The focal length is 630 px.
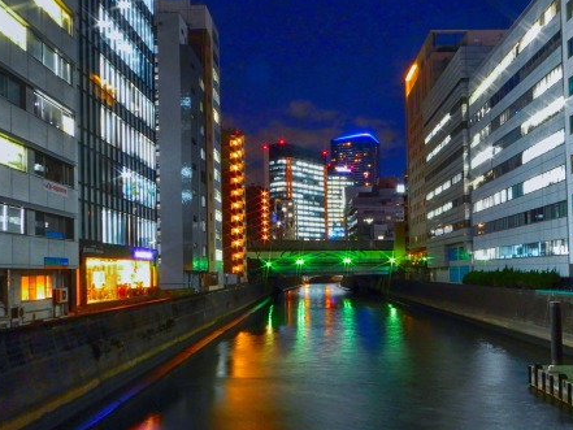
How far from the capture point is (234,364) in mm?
35269

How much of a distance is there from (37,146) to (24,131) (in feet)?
6.83

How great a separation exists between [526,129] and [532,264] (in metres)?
15.4

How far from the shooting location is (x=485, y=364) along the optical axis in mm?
33829

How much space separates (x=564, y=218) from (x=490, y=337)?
1956cm

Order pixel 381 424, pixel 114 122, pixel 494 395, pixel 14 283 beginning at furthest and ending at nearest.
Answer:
pixel 114 122 > pixel 14 283 > pixel 494 395 > pixel 381 424

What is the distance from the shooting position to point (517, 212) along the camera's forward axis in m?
75.0

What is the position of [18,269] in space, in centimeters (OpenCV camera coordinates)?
(-1755, 363, 4248)

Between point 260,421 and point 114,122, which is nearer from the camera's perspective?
point 260,421

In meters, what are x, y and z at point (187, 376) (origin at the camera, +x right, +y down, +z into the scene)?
(-4.92, 8.05, 31.52)

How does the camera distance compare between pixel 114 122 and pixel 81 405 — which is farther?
pixel 114 122

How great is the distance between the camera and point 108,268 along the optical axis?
6574cm

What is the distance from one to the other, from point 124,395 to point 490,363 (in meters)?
19.9

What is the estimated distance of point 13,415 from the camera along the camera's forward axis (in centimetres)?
1709

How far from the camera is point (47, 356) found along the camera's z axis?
19.8m

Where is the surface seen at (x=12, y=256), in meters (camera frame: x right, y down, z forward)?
(-16.89, 2.61, 39.97)

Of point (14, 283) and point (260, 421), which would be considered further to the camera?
point (14, 283)

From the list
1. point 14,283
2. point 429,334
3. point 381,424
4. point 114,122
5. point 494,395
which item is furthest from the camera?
point 114,122

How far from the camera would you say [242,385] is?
2852 cm

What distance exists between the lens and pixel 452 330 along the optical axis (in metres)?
54.6

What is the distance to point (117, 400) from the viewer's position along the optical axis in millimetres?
24530

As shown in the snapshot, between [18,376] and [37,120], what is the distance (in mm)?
29701

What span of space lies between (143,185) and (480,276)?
135 ft
